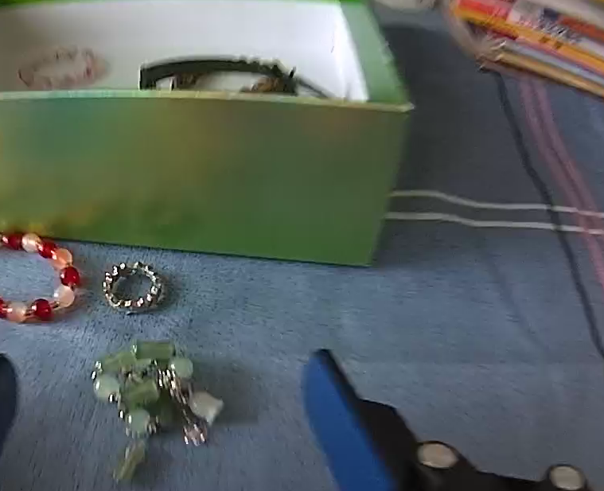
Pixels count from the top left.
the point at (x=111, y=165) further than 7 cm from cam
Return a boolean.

True

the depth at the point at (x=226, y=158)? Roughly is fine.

16 cm

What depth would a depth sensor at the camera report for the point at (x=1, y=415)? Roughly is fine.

9 cm

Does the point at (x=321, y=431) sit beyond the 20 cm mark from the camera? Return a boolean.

False

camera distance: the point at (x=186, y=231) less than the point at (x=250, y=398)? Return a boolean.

False

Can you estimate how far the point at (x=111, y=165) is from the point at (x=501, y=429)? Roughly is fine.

17 cm

